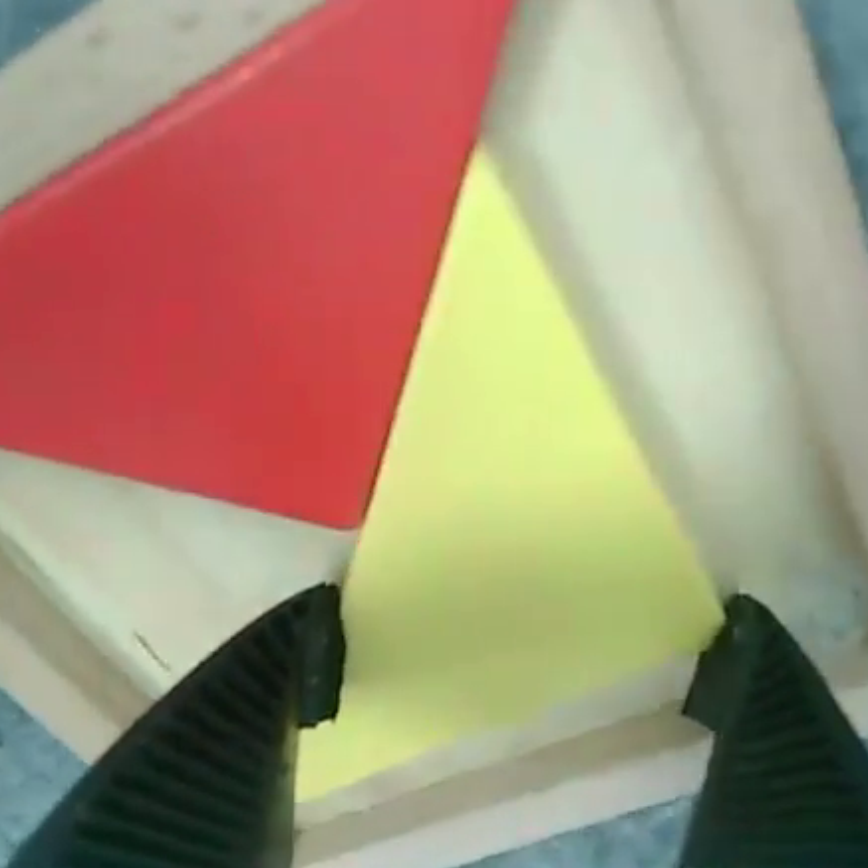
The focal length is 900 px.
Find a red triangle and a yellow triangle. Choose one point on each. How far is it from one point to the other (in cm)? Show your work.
Red triangle: at (195, 298), depth: about 11.0 cm
Yellow triangle: at (503, 519), depth: about 12.7 cm
Offset in the image plane: about 4.8 cm
Depth offset = 12.7 - 11.0 = 1.7 cm
Straight-line distance = sqrt(offset in the image plane^2 + depth offset^2) = sqrt(4.8^2 + 1.7^2) = 5.1 cm
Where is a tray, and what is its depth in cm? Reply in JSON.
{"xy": [853, 398], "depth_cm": 11.5}
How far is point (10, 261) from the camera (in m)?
0.107
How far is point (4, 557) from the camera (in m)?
0.135
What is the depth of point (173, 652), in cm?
14.4
